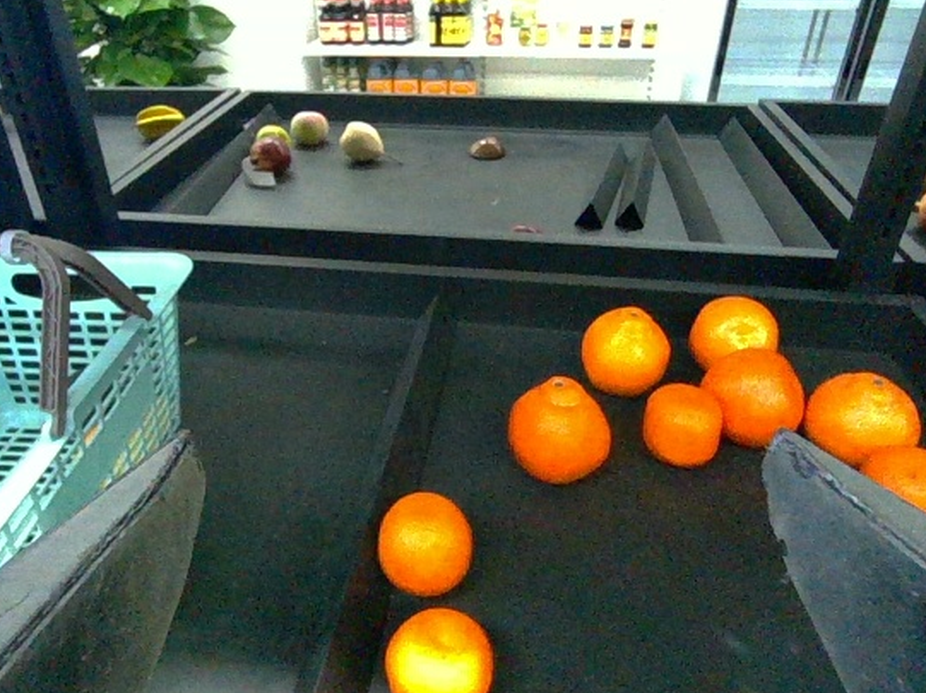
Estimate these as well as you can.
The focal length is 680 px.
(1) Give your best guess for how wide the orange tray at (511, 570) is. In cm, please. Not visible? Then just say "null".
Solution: null
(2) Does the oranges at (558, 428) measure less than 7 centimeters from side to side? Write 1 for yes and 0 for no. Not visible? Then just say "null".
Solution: 0
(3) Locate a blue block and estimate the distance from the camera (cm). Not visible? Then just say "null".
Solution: null
